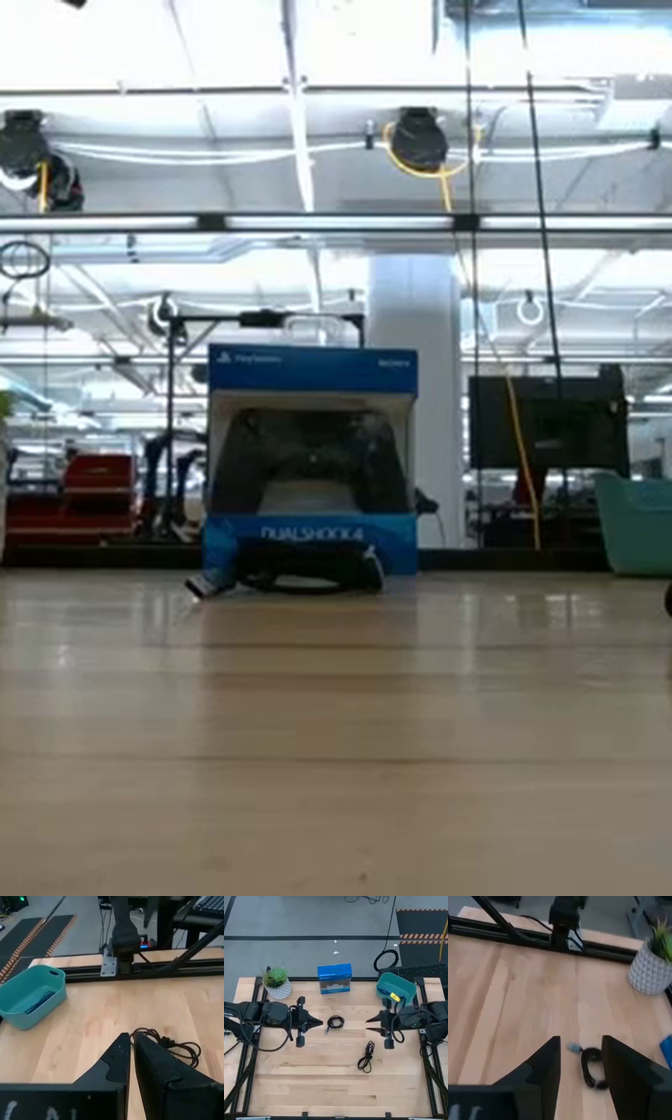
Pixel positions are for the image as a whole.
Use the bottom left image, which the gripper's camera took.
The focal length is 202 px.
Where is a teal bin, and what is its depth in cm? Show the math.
Pixel: (12, 999)
Opposite edges: (2, 1017), (61, 970)
Size in the image = sqrt((61 - 2)^2 + (1017 - 970)^2) = 75 px
Actual size: about 21.2 cm
Depth = focal length * actual size / size in the image = 202 * 21.2 / 75 = 57.1 cm
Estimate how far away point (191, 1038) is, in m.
0.473
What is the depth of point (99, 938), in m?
2.822
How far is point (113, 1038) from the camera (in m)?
0.499
